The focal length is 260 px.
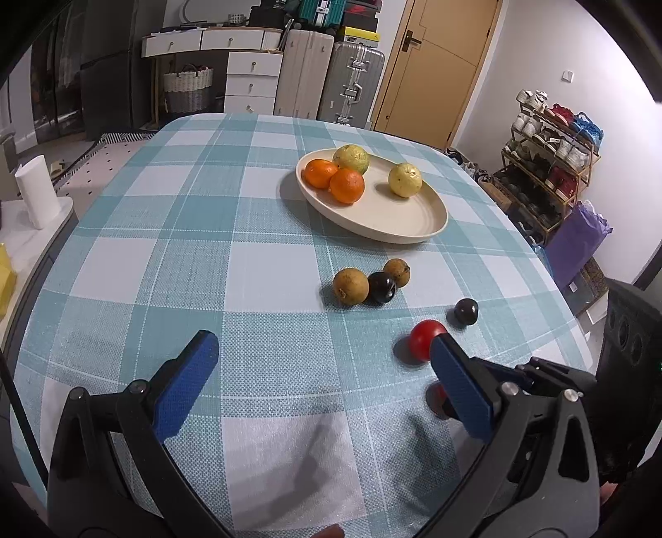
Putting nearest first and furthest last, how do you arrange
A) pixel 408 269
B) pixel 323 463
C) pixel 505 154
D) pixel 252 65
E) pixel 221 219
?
pixel 323 463
pixel 408 269
pixel 221 219
pixel 252 65
pixel 505 154

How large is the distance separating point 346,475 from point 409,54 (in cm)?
262.7

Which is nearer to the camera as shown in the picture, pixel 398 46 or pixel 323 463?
pixel 323 463

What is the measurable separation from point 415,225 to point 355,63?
1.645 meters

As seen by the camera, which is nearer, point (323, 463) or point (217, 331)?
point (323, 463)

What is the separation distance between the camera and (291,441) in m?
0.125

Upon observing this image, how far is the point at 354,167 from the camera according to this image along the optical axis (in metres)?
0.320

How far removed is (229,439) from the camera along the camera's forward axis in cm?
11.6

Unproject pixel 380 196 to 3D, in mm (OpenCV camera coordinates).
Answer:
(76, -86, 338)

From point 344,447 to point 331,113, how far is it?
188.7cm

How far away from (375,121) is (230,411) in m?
2.533

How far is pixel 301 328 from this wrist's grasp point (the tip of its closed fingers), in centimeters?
5.8

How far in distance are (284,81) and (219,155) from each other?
1.487 metres

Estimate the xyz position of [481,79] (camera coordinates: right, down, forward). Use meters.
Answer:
(1.674, -1.920, 1.810)

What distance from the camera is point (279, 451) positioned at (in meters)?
0.119

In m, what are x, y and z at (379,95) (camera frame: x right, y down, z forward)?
(0.500, -1.512, 1.965)

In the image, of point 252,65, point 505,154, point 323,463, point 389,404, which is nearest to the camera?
point 323,463

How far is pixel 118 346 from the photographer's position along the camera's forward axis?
5.15 inches

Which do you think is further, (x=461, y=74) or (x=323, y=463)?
(x=461, y=74)

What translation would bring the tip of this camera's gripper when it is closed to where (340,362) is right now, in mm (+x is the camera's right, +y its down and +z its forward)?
(11, 39, 41)

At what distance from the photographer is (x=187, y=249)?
0.208 meters

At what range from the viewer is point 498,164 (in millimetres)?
1866

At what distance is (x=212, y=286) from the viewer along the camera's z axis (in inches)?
7.44

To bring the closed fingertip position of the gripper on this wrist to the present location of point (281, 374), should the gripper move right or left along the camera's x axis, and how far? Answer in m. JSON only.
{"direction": "left", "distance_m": 0.029}

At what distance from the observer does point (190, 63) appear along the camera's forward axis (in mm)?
1239

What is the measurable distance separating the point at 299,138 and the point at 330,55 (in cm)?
141.0

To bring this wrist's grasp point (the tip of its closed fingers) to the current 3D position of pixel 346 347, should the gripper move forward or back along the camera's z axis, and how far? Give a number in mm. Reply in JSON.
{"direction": "forward", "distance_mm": 50}
